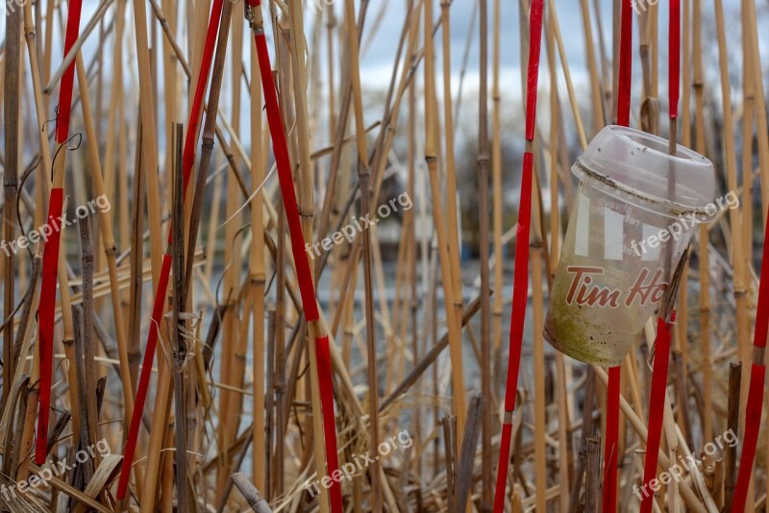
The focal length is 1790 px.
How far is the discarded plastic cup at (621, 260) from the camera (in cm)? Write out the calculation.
Edge pixels: (667, 140), (562, 352)
Physical size ~ 15.7 cm
Size in pixels = sqrt((667 - 562)**2 + (352 - 140)**2) = 237 px
Depth = focal length * physical size / size in pixels = 1790 * 15.7 / 237 = 118.6 cm
